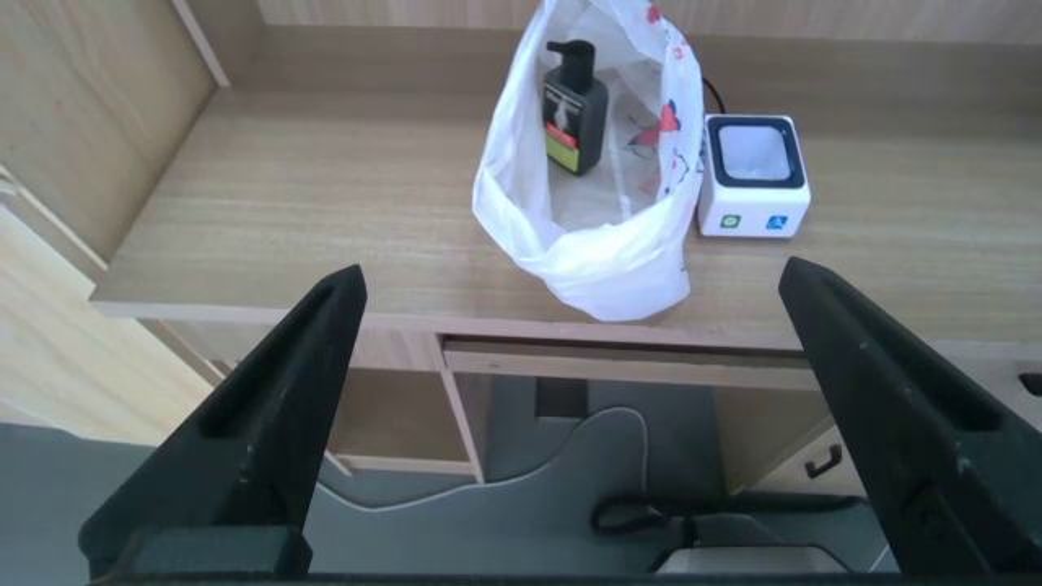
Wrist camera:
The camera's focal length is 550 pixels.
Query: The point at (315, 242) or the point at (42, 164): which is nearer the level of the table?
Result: the point at (315, 242)
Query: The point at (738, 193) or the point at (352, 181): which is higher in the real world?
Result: the point at (738, 193)
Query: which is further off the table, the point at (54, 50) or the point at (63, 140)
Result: the point at (54, 50)
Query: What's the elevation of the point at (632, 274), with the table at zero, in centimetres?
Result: 6.9 centimetres
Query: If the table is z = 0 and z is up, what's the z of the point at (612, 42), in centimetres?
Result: 8.9 centimetres
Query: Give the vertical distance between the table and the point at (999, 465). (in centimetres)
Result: 34.8 centimetres
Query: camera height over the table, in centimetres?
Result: 42.1 centimetres
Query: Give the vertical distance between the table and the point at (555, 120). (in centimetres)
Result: 6.1 centimetres
